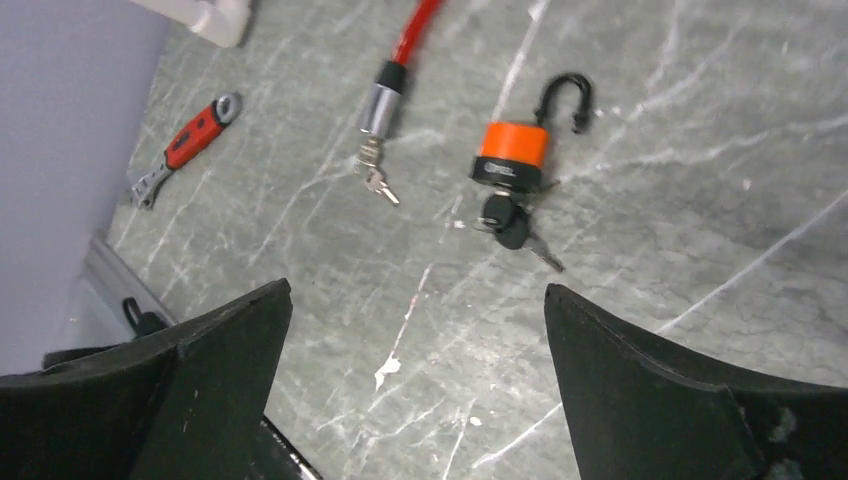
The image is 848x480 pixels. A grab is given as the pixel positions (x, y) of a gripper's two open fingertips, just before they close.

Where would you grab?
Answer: [[479, 210], [542, 235]]

